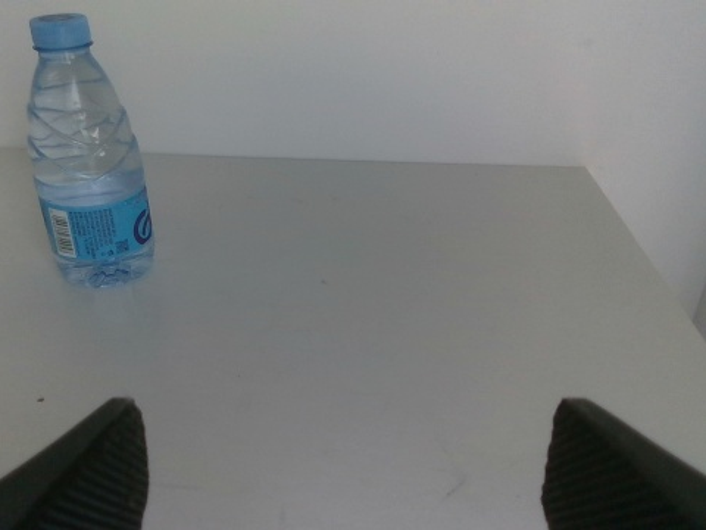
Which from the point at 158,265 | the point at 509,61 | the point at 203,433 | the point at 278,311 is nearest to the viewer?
the point at 203,433

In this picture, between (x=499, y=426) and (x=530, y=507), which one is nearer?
(x=530, y=507)

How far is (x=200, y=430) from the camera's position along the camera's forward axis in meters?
0.32

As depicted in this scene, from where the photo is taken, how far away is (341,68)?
592mm

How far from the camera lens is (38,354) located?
36.3cm

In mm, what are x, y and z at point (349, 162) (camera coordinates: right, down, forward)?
(-4, -98, 637)

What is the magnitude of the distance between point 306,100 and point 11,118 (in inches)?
11.11

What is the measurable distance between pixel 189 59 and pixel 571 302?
383 millimetres

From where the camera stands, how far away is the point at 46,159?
38.0 cm

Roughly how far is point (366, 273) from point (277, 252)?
0.226 ft

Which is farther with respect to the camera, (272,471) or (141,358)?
(141,358)

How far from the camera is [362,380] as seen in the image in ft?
1.17

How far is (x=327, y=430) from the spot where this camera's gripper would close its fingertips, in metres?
0.21

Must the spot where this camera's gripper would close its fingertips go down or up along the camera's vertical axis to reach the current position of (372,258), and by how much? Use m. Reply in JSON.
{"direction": "up", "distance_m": 0.037}

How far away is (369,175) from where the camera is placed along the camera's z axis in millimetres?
608

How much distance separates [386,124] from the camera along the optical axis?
62.0 cm

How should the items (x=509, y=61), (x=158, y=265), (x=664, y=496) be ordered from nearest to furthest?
(x=664, y=496)
(x=158, y=265)
(x=509, y=61)

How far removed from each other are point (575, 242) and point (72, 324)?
358 mm

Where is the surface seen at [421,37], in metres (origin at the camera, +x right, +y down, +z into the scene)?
(0.058, -0.195, 0.579)

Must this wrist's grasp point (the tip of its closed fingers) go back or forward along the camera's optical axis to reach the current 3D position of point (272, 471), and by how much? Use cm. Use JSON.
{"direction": "forward", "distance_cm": 17.9}

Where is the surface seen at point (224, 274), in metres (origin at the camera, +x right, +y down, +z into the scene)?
(-0.087, 0.007, 0.447)

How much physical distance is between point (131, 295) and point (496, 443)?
0.24 m

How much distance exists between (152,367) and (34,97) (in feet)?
0.56

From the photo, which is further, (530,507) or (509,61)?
(509,61)

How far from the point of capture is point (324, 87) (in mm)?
601

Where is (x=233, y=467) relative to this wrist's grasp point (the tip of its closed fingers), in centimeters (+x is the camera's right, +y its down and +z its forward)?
(-5.3, 5.9, 17.9)

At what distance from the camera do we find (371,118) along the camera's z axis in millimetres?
616
